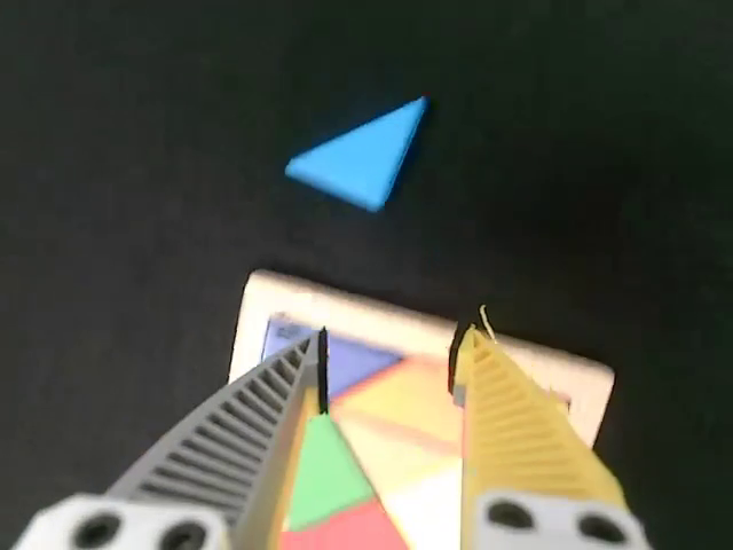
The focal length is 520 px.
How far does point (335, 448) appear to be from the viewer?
197 millimetres

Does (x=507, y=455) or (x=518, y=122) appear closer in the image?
(x=507, y=455)

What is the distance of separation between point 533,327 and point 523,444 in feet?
0.296

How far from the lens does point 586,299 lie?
170 mm

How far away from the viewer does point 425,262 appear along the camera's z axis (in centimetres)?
18.3

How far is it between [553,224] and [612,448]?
0.253ft

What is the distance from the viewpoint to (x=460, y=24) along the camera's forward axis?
171 mm

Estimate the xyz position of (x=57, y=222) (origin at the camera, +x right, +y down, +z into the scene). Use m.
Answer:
(-0.133, -0.023, 0.224)

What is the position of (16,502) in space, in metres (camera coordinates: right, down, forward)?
(-0.169, 0.110, 0.248)

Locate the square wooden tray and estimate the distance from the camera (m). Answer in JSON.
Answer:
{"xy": [345, 300], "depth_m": 0.191}

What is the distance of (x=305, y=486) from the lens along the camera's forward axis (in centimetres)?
20.3

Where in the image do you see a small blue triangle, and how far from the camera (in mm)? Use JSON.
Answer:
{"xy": [361, 160], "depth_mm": 180}

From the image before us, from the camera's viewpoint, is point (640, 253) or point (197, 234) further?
point (197, 234)

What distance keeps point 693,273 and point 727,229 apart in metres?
0.016

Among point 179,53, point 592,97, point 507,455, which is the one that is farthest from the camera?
point 179,53

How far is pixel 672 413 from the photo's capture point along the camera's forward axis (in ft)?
0.547

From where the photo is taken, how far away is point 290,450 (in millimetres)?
102

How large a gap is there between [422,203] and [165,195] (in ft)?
0.343

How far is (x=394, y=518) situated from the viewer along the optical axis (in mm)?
194
